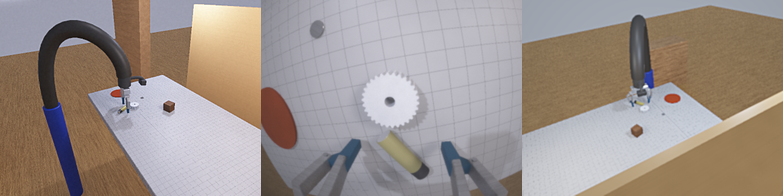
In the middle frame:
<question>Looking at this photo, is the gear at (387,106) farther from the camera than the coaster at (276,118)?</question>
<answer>no</answer>
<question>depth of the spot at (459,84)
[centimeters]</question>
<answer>12.4cm</answer>
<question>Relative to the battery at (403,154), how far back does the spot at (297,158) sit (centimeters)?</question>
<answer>5.1cm</answer>
